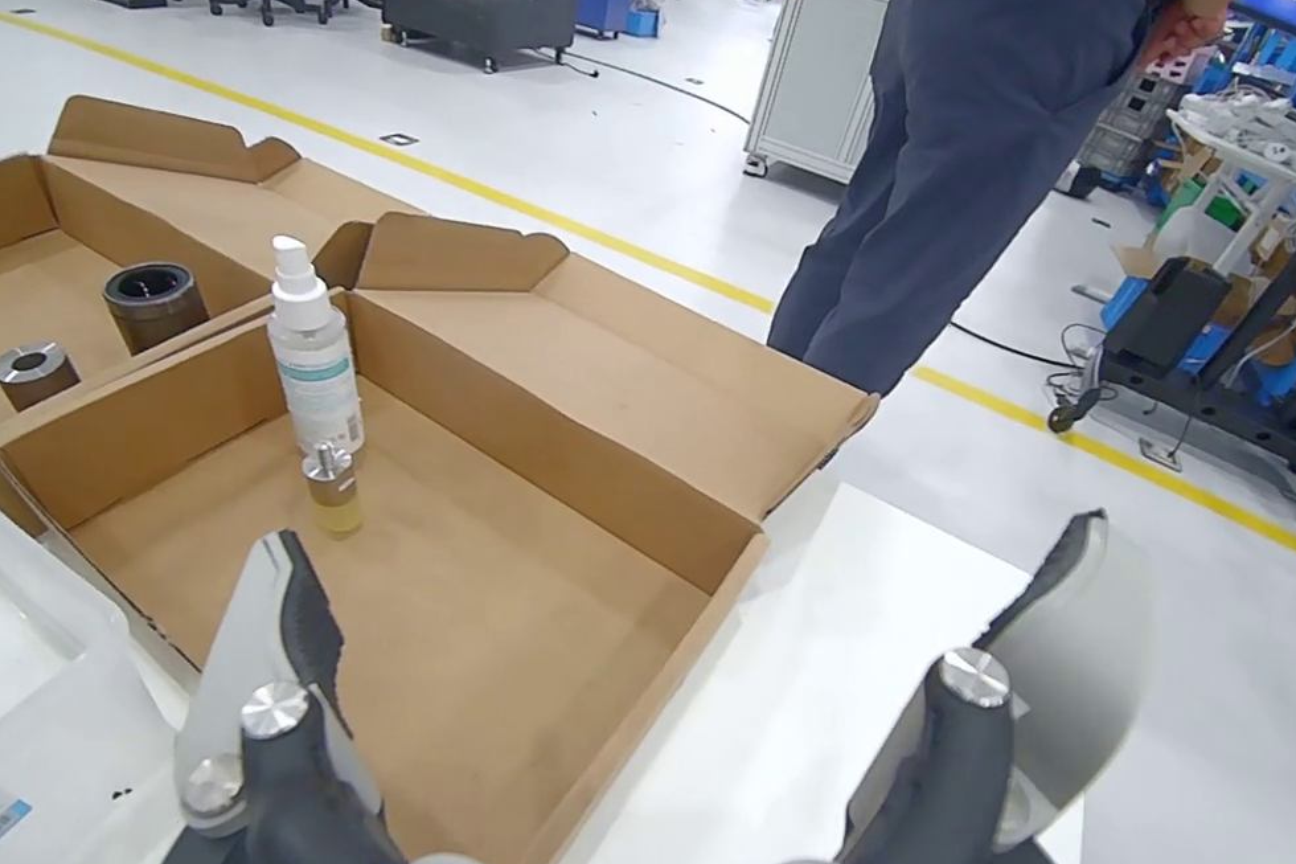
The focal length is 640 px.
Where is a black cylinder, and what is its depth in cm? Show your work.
Location: (155, 299)
Edges: (114, 320), (193, 281)
Span in the image = √((193 − 114)² + (320 − 281)²) = 88 px
Actual span ≈ 5.0 cm
Distance from the camera = focal length × actual span / span in the image = 640 × 5.0 / 88 = 36.4 cm
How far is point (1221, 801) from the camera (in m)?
0.993
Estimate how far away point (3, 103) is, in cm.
205.1
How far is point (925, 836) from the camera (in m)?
0.068
